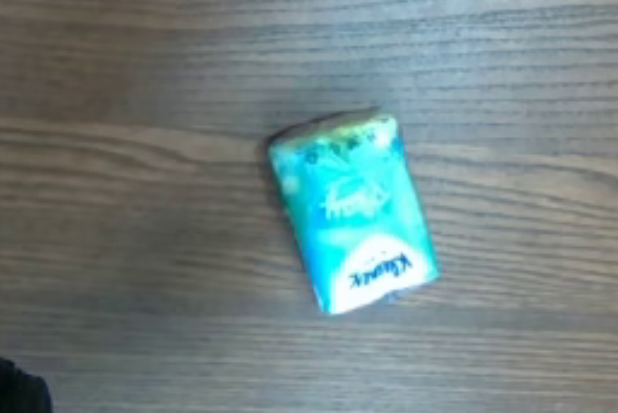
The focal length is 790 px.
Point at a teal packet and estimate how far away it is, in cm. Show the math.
Position in the image: (341, 165)
Opposite edges: (327, 119), (381, 294)
Size in the image = √((381 − 327)² + (294 − 119)²) = 183 px
Actual size ≈ 7.5 cm
Distance = focal length × actual size ÷ size in the image = 790 × 7.5 ÷ 183 = 32.4 cm
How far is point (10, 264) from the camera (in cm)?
32.0
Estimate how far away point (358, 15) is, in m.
0.34
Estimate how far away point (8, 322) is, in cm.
32.2
